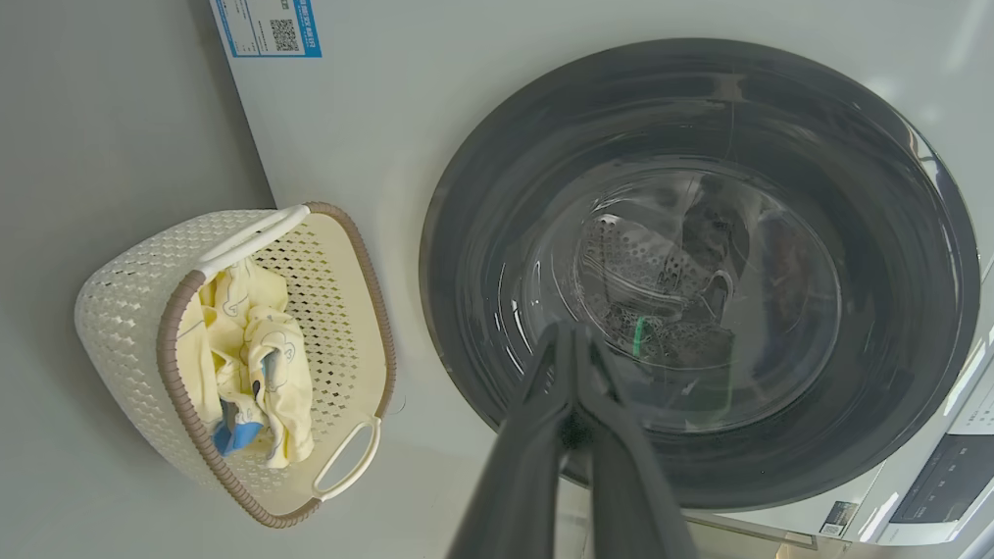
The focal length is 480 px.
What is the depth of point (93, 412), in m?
0.39
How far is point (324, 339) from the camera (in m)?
0.57
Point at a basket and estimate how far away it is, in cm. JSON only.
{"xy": [354, 352], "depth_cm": 57.8}
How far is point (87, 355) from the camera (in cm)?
38.2
